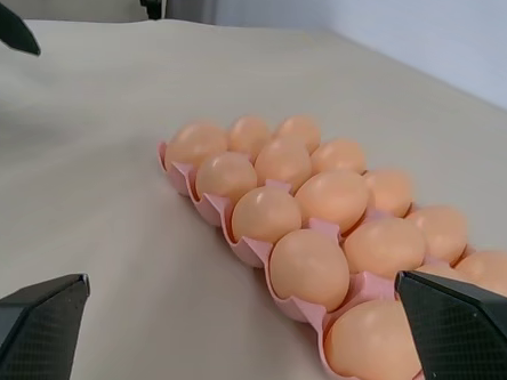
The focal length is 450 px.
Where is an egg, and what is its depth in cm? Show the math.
Pixel: (310, 269)
Edges: (271, 257), (348, 278)
Size in pixels = √((348 − 271)² + (278 − 257)²) = 80 px
Physical size ≈ 4.1 cm
Depth = focal length × physical size ÷ size in pixels = 450 × 4.1 ÷ 80 = 23.1 cm
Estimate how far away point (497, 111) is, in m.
0.63
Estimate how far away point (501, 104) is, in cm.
71.3
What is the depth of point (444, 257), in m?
0.27
